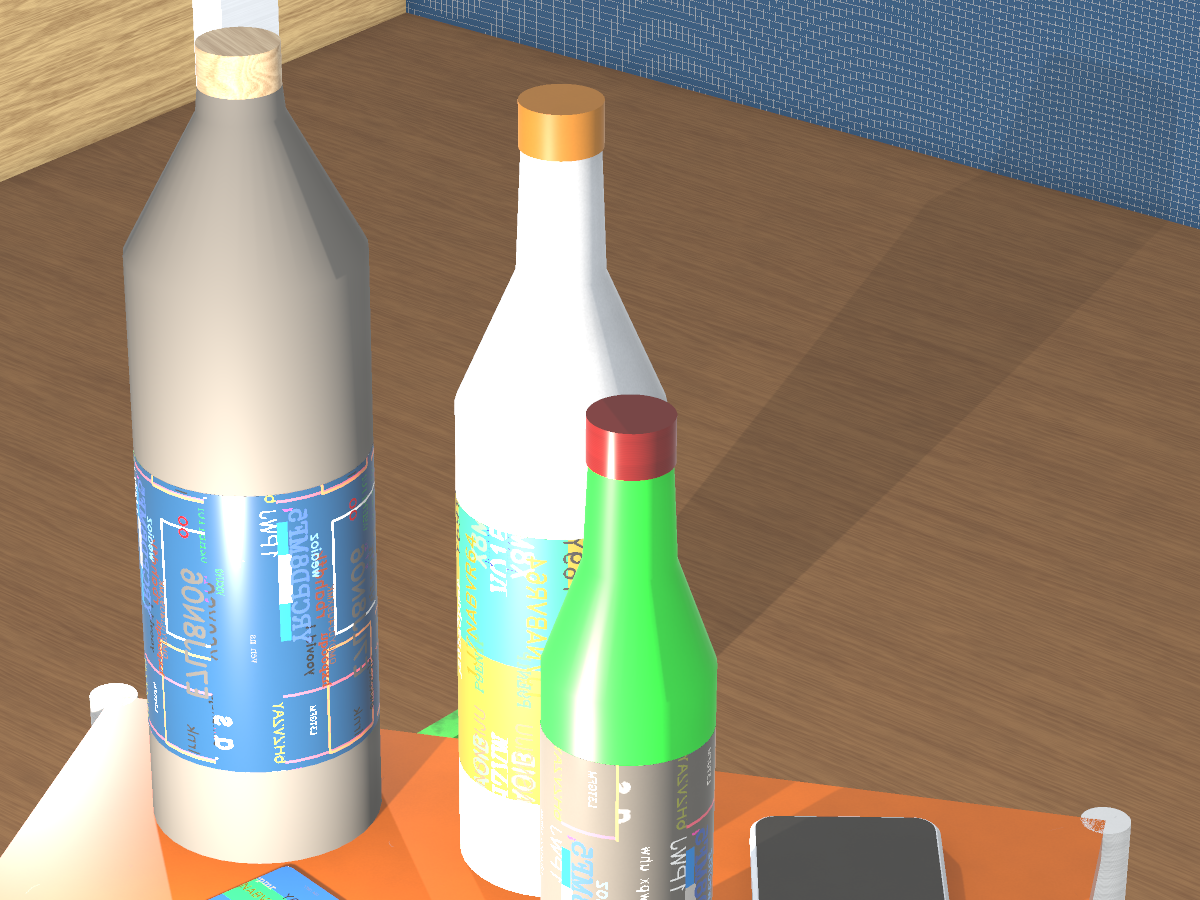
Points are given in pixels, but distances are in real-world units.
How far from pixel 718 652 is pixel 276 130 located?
2.717 metres

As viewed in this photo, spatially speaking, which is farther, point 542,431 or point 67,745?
point 67,745

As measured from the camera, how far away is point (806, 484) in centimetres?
434.5

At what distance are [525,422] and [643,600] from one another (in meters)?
0.099

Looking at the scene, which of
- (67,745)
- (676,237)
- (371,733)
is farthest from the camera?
(676,237)

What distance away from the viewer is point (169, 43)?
5361mm

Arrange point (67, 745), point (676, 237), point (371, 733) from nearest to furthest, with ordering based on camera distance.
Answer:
1. point (371, 733)
2. point (67, 745)
3. point (676, 237)

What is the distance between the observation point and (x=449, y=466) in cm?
438.2

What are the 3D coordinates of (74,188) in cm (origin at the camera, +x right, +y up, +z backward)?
(-72.5, 36.1, -513.8)

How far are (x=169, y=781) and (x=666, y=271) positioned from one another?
352.2 cm

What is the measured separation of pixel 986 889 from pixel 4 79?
3.902 meters

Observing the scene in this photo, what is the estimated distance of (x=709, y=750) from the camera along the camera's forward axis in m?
1.261

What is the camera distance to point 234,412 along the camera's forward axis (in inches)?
51.78

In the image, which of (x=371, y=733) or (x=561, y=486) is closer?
(x=561, y=486)

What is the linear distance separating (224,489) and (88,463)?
3089 millimetres

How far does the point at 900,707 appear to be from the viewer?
12.753 ft

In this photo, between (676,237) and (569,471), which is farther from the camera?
(676,237)

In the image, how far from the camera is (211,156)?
4.260ft

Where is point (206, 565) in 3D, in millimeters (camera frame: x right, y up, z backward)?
(-142, -42, -1345)

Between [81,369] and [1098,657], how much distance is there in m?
1.372

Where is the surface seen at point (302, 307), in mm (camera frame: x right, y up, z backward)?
(-104, 50, -1304)

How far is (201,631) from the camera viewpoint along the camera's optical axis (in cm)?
135.9

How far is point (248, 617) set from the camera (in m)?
1.352
